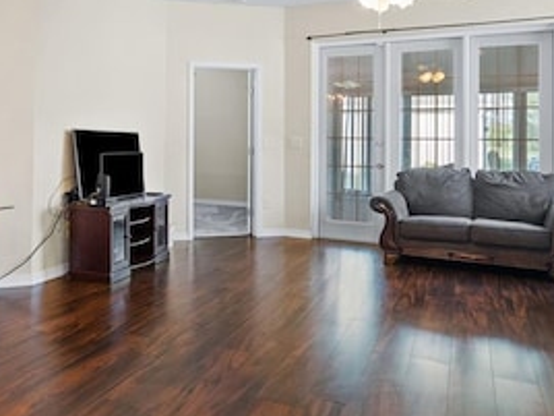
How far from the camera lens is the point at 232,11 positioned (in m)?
7.21

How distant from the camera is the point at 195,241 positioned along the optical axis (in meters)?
7.17

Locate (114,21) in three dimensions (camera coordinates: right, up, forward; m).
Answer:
(-1.69, 1.95, 5.75)

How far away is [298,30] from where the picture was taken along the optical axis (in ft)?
24.5

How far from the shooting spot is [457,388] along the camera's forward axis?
340 cm

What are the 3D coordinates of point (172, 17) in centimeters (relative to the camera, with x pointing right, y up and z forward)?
(-127, 232, 684)

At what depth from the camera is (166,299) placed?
4657 mm

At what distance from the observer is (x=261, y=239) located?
753 cm

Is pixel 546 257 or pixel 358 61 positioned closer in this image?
pixel 546 257

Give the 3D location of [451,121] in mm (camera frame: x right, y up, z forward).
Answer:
(1918, 1038, 7241)

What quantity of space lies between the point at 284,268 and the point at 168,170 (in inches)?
77.5

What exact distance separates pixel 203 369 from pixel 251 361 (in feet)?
1.00

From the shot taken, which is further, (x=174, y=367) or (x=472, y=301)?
(x=472, y=301)

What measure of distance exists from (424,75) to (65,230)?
453 centimetres

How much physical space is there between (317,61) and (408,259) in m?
2.63

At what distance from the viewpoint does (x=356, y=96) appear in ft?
24.7

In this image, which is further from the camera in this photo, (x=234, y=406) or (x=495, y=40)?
(x=495, y=40)

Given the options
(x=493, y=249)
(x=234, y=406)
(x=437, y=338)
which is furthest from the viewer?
(x=493, y=249)

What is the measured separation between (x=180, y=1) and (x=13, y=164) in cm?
325

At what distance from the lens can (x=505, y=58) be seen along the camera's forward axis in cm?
701

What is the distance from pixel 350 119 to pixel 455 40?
1.46 metres

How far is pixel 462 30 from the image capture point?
6917 mm

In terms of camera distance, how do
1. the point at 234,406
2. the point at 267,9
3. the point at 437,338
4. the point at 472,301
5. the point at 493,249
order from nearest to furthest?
1. the point at 234,406
2. the point at 437,338
3. the point at 472,301
4. the point at 493,249
5. the point at 267,9
